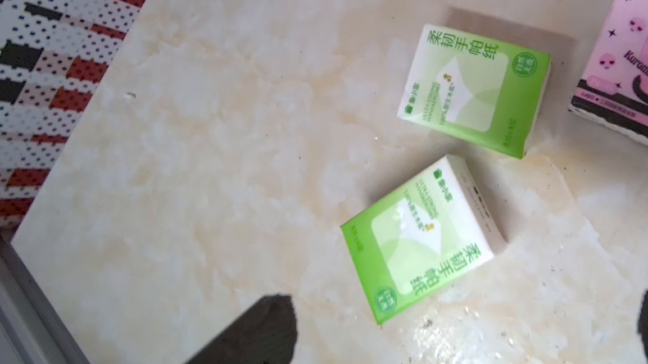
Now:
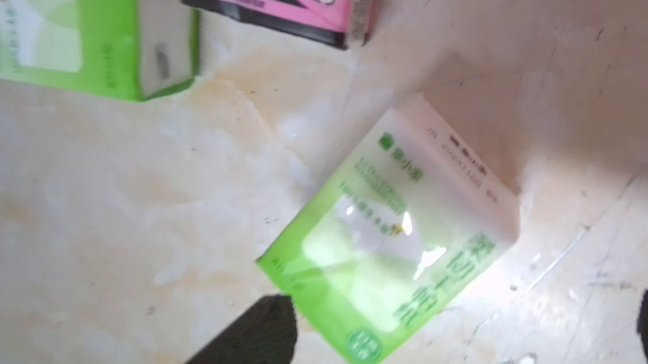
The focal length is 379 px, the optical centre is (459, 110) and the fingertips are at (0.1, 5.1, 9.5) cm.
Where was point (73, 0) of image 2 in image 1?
[498, 89]
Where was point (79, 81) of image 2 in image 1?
[483, 137]
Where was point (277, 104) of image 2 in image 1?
[582, 181]
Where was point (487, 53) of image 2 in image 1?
out of view
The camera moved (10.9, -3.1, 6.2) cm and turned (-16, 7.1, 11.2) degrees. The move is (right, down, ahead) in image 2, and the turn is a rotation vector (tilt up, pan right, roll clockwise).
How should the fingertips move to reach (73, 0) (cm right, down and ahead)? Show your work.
Match in image 1: (498, 89)
Lens distortion: small
Without the rotation = (498, 89) rotated by (16, -7.1, -11.2) degrees = (436, -24)
Parallax in x = 436 - 73 = 363 px
Pixels from centre = 436 - 459 = -23 px
Depth = (focal length · move right - pixels from centre · move ahead) / parallax = (379 · 10.9 - (-23) · 6.2) / 363 = (4131.1 - (-142.6)) / 363 = 4273.7 / 363 = 11.8 cm
Right of the camera ≈ -12.1 cm
Down from the camera ≈ -3.2 cm
From the fingertips = (right, down, depth) - fingertips = (-12.1, -3.2, 11.8) - (0.1, 5.1, 9.5) = (-12.2, -8.3, 2.3) cm
Between the fingers? no
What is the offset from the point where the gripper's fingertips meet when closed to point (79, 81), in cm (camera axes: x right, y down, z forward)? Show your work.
Match in image 1: (483, 137)
Lens distortion: small
Without the rotation = (483, 137) rotated by (16, -7.1, -11.2) degrees = (430, 30)
Parallax in x = 430 - 79 = 351 px
Pixels from centre = 430 - 459 = -29 px
Depth = (focal length · move right - pixels from centre · move ahead) / parallax = (379 · 10.9 - (-29) · 6.2) / 351 = (4131.1 - (-179.8)) / 351 = 4310.9 / 351 = 12.3 cm
Right of the camera = (x - centre x) · depth / focal length = (79 - 459) · 12.3 / 379 = -12.3 cm
Down from the camera = (y - centre y) · depth / focal length = (81 - 110) · 12.3 / 379 = -0.9 cm
From the fingertips = (right, down, depth) - fingertips = (-12.3, -0.9, 12.3) - (0.1, 5.1, 9.5) = (-12.4, -6.0, 2.8) cm
Between the fingers? no
